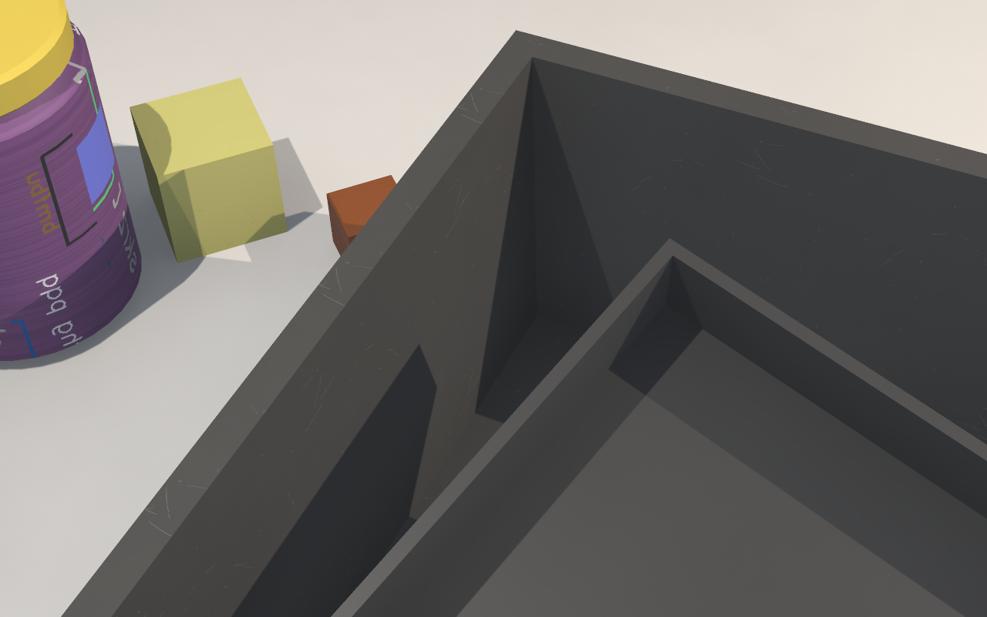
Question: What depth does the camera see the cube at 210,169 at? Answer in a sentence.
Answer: Its depth is about 60.5 cm.

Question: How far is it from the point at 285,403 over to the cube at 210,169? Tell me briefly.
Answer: Around 20.0 cm.

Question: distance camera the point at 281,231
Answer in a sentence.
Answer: The point at 281,231 sits about 63.9 cm away.

